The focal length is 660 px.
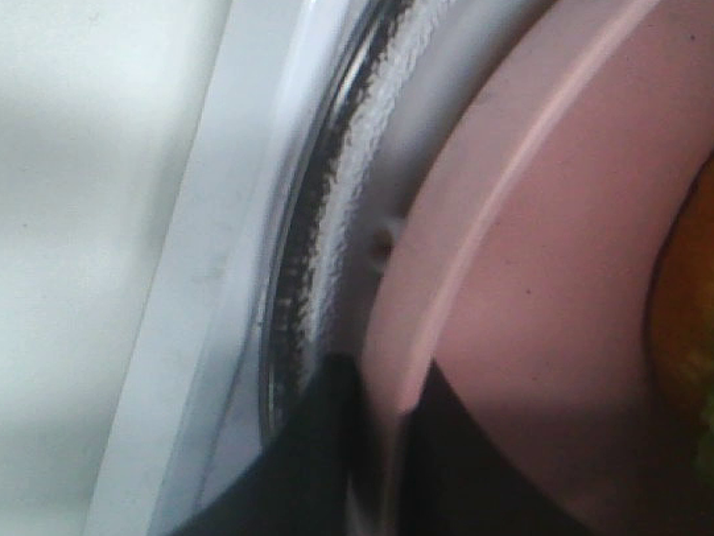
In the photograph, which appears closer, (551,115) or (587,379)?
(551,115)

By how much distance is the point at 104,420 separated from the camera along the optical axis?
0.534 ft

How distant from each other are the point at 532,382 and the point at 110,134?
4.09 inches

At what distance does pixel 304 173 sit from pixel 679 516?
4.97 inches

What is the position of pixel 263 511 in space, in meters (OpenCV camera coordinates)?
(-0.010, 0.025, 0.071)

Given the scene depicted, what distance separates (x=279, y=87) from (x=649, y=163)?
0.079 meters

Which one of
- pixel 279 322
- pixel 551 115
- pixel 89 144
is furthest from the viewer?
pixel 89 144

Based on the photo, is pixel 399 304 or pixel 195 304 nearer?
pixel 399 304

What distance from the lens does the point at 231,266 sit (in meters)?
0.112

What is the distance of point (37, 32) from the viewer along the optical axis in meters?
0.126

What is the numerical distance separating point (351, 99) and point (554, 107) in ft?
0.118

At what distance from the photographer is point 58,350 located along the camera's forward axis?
0.495ft

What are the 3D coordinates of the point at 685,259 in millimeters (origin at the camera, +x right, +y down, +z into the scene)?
(72, -2, 143)

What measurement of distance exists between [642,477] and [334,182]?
10.8 cm

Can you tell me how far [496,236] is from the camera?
0.125 m

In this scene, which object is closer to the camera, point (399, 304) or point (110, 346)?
point (399, 304)

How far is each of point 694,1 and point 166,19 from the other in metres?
0.103

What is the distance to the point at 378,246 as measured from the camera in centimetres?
11.9

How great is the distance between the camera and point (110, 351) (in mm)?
157

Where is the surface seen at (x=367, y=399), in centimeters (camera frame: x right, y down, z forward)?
(0.2, 2.0, 10.4)

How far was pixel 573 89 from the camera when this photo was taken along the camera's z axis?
84 millimetres

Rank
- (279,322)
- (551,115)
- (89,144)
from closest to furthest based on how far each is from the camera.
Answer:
1. (551,115)
2. (279,322)
3. (89,144)

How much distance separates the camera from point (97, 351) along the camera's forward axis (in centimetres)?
15.5
